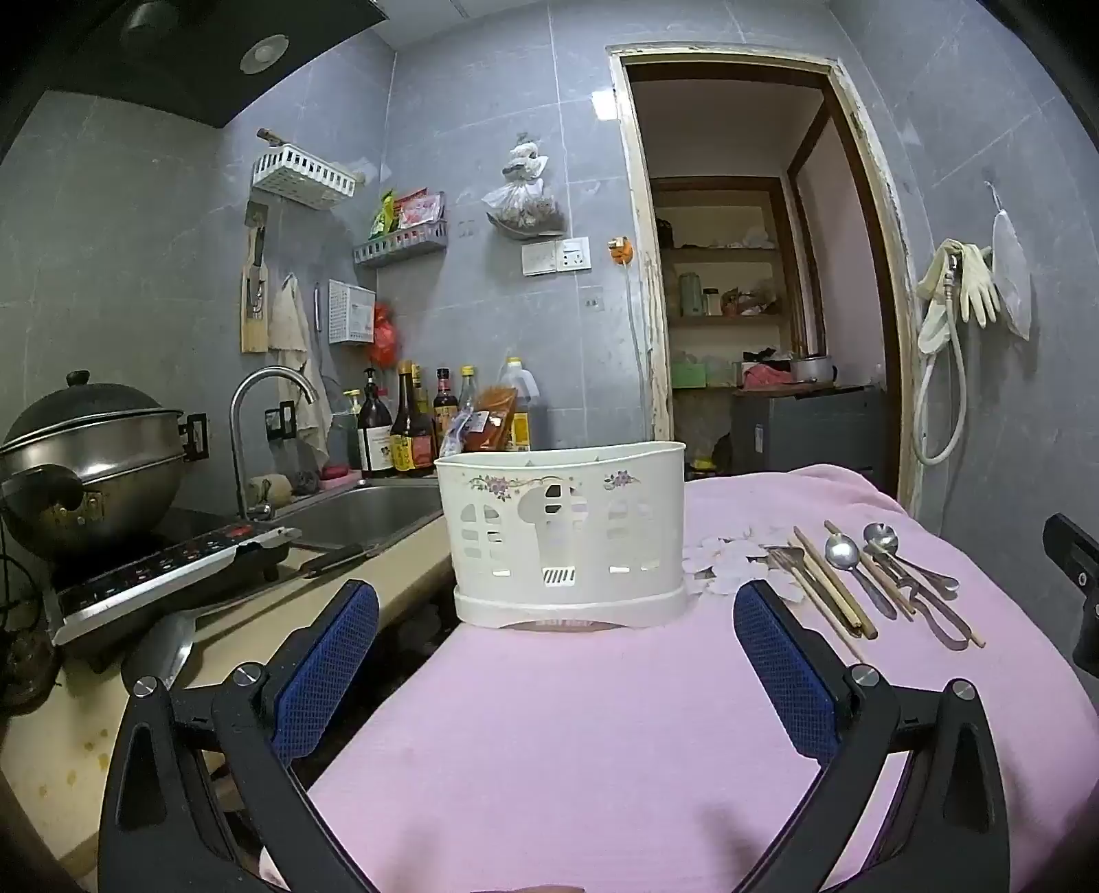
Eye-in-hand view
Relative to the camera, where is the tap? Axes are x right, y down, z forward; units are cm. (-50.7, -3.5, 54.1)
